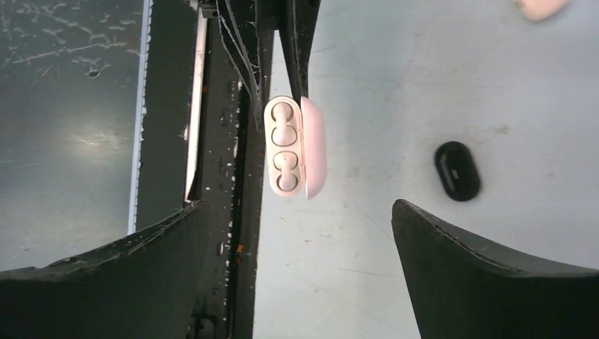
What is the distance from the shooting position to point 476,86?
33.9 cm

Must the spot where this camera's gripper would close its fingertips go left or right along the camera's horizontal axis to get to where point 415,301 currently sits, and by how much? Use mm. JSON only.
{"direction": "right", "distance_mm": 46}

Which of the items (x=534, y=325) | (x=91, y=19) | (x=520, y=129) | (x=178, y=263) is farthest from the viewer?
(x=91, y=19)

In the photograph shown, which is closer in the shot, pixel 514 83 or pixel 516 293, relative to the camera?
pixel 516 293

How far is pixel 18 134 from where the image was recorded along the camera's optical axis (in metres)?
0.381

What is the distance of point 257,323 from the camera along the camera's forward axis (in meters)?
0.360

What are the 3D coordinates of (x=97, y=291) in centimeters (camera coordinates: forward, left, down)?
(6.7, 4.6, 2.7)

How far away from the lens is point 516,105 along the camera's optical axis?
336mm

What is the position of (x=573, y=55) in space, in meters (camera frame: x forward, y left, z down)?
(0.331, -0.299, -0.126)

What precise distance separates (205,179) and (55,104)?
216mm

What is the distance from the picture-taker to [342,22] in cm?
35.2

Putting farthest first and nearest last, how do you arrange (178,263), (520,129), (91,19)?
(91,19)
(520,129)
(178,263)

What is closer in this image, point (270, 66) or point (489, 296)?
point (489, 296)

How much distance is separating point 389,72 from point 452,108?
82mm

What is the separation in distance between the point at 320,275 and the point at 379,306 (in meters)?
0.077

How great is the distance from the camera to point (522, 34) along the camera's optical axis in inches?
13.20

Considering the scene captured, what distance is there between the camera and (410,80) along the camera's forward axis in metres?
0.345

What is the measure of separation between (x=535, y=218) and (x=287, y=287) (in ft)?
0.954

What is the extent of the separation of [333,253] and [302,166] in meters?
0.188

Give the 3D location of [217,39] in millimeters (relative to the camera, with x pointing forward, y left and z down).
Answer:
(362, 101, -157)

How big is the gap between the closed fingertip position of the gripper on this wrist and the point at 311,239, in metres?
0.215

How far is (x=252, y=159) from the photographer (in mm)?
365

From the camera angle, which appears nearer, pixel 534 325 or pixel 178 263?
pixel 534 325

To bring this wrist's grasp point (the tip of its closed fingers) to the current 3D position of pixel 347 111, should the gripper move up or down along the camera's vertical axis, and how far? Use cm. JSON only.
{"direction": "up", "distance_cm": 8.6}

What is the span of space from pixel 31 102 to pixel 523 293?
0.512 m

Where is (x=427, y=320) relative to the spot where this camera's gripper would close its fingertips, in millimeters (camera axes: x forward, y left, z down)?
(-42, -45, 36)

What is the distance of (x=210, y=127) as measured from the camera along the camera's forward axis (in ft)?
1.189
